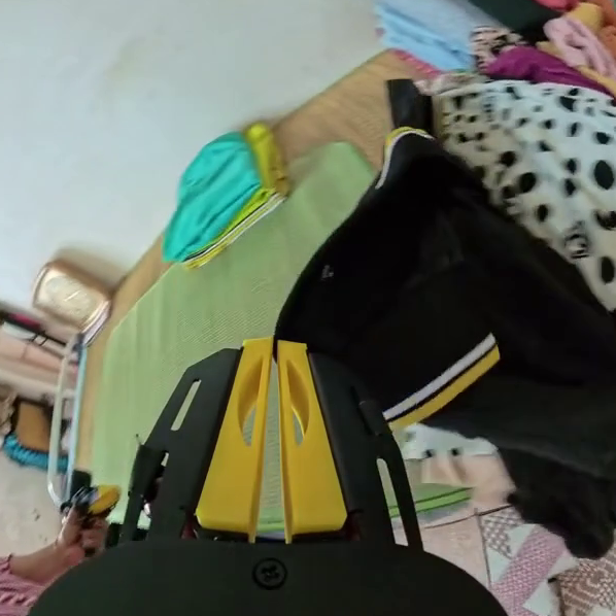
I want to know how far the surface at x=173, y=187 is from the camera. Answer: about 83.3 centimetres
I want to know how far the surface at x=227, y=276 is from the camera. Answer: about 59.3 centimetres
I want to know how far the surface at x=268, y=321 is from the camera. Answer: about 46.7 centimetres
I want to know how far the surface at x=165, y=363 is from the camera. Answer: about 61.6 centimetres
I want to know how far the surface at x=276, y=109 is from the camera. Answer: about 72.7 centimetres
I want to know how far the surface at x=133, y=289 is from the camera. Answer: about 92.5 centimetres
